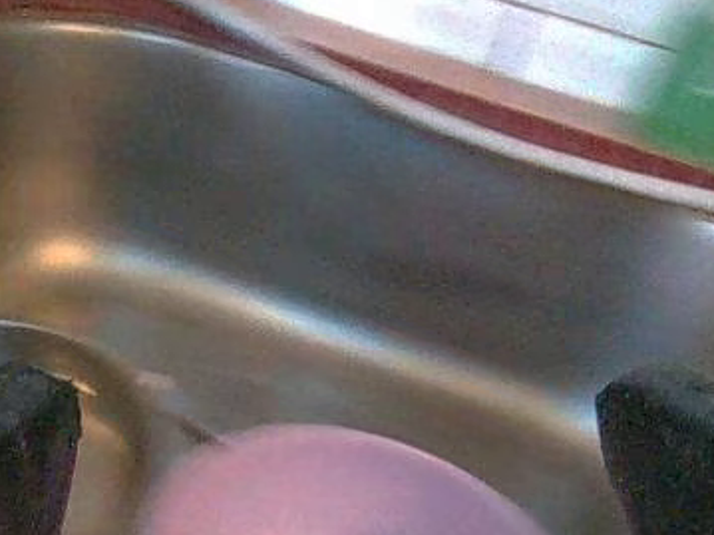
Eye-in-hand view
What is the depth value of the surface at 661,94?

16.5 inches

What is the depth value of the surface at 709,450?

3.2 inches

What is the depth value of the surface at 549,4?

17.8 inches

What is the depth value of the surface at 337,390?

15.8 inches

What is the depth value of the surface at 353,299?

16.9 inches

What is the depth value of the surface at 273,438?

11.9 inches

